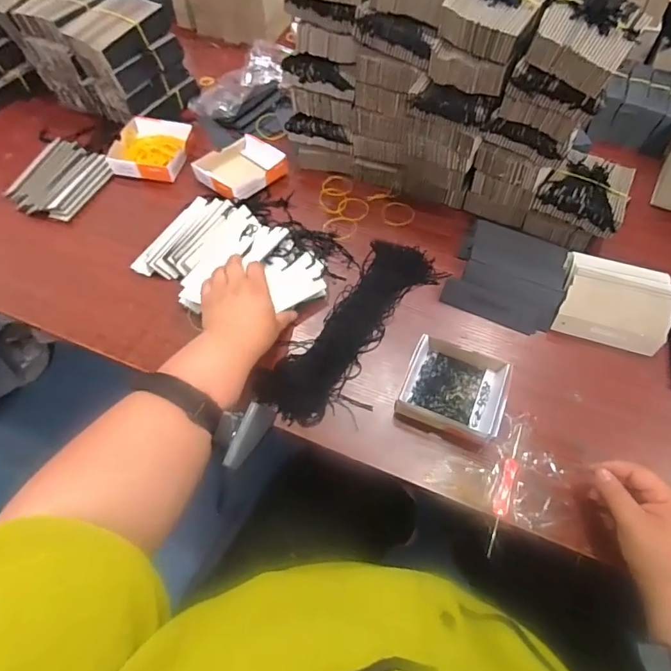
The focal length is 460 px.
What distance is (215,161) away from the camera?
2.488 feet

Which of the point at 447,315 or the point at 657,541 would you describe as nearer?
the point at 657,541

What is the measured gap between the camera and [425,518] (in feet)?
1.974

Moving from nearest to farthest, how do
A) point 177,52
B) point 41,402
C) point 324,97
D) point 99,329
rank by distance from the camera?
point 99,329 < point 324,97 < point 177,52 < point 41,402

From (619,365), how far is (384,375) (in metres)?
0.317

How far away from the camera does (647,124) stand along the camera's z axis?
733 mm

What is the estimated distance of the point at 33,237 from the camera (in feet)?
2.310

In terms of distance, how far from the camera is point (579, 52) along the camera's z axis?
18.91 inches

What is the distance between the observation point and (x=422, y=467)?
498mm

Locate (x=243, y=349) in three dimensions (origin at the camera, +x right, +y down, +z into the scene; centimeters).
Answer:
(-9.4, 1.5, 48.7)

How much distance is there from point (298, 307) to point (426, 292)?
175 mm

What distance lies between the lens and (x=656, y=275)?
59.8cm

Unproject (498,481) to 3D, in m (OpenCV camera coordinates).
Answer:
(0.176, 0.157, 0.480)

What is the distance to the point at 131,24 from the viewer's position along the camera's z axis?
73.2cm

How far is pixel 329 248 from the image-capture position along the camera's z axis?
0.667 m

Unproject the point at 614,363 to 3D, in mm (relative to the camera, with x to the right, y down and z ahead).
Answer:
(369, 37, 582)

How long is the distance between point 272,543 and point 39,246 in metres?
0.537

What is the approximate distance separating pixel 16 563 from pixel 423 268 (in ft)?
1.745

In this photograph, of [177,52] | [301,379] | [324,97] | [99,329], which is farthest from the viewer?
[177,52]

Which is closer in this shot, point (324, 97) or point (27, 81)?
point (324, 97)

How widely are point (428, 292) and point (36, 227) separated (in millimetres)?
579

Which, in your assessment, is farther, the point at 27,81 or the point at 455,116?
the point at 27,81

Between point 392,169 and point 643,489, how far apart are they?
1.788 feet
